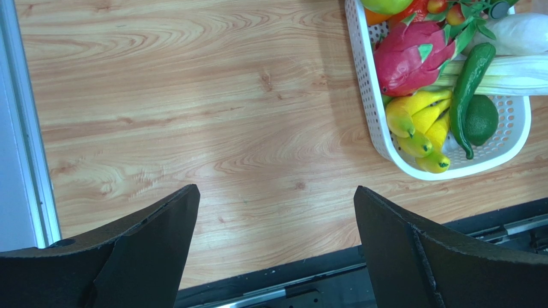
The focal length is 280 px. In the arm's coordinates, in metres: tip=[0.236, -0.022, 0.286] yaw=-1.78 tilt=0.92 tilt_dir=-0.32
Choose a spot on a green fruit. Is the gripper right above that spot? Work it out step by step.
Green fruit: pixel (482, 114)
Going straight down, the gripper lands at: (249, 176)
Offset right in the picture ≈ 0.348 m
Offset up in the picture ≈ 0.099 m
Picture right, in the arm's axes = (cos(yaw), sin(yaw)) = (cos(-1.78), sin(-1.78)) = (-0.208, -0.978)
Picture up, in the arm's axes = (-sin(yaw), cos(yaw)) = (0.978, -0.208)
Move = offset right × picture right + offset up × picture up = 0.348 × (-0.208, -0.978) + 0.099 × (0.978, -0.208) = (0.024, -0.361) m
Target = tip + move = (0.236, -0.022) + (0.024, -0.361) = (0.260, -0.383) m
Length of the move = √(0.024² + (-0.361)²) = 0.362 m
Lined up (within 0.02 m)? 0.362 ≥ 0.02, so no
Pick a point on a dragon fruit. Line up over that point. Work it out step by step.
Dragon fruit: pixel (417, 49)
Going straight down, the gripper lands at: (249, 176)
Offset right in the picture ≈ 0.200 m
Offset up in the picture ≈ 0.163 m
Picture right, in the arm's axes = (cos(yaw), sin(yaw)) = (cos(-1.78), sin(-1.78)) = (-0.208, -0.978)
Picture up, in the arm's axes = (-sin(yaw), cos(yaw)) = (0.978, -0.208)
Move = offset right × picture right + offset up × picture up = 0.200 × (-0.208, -0.978) + 0.163 × (0.978, -0.208) = (0.118, -0.230) m
Target = tip + move = (0.236, -0.022) + (0.118, -0.230) = (0.354, -0.252) m
Length of the move = √(0.118² + (-0.230)²) = 0.259 m
Already lined up (within 0.02 m)? 0.259 ≥ 0.02, so no
